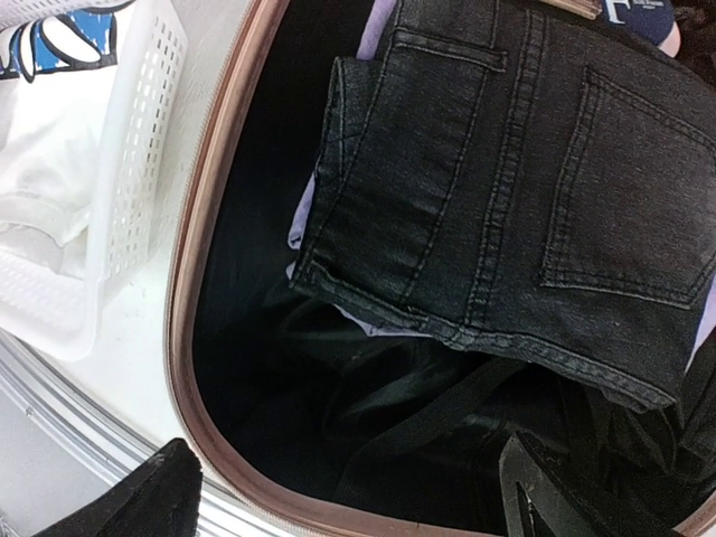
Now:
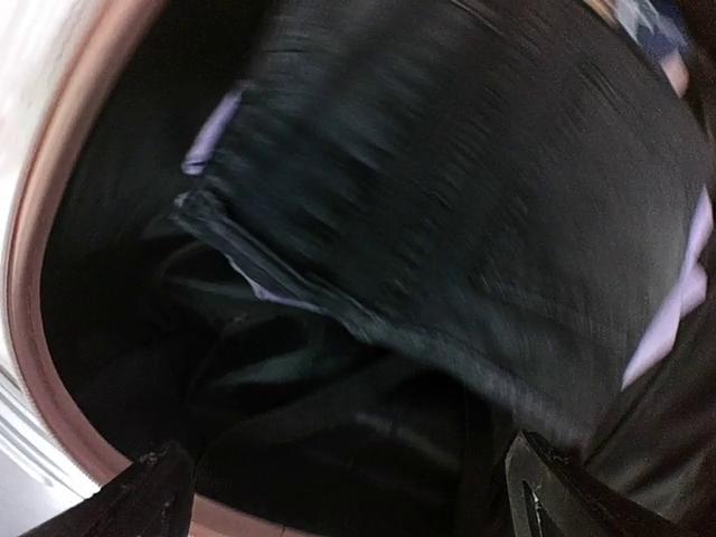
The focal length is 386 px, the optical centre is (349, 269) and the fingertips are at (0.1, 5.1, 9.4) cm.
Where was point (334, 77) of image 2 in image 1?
[386, 149]
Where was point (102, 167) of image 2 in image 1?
[226, 258]
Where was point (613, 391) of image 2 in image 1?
[686, 352]
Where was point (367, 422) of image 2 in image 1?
[477, 422]
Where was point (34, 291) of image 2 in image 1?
[189, 361]
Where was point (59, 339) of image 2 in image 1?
[212, 398]
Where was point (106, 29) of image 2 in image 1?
[211, 158]
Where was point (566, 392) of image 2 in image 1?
[642, 363]
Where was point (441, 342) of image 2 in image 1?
[524, 342]
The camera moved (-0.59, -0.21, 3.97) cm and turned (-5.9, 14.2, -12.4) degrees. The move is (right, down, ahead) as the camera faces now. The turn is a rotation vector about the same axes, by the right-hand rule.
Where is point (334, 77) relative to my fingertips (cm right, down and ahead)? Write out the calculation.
Same point in image 1: (386, 149)
Lens distortion: too large to triangulate
Depth ≈ 13.8 cm
Right of the camera ≈ -0.6 cm
Down from the camera ≈ -7.5 cm
From the fingertips = (right, down, depth) - fingertips = (-0.6, -7.5, 13.8) - (0.1, 5.1, 9.4) = (-0.7, -12.6, 4.4) cm
Between the fingers? no
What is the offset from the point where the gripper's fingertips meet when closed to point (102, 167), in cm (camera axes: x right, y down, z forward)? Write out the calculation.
Same point in image 1: (226, 258)
Lens distortion: too large to triangulate
Depth ≈ 12.2 cm
Right of the camera ≈ -9.4 cm
Down from the camera ≈ -3.9 cm
From the fingertips = (right, down, depth) - fingertips = (-9.4, -3.9, 12.2) - (0.1, 5.1, 9.4) = (-9.5, -9.0, 2.8) cm
Between the fingers? no
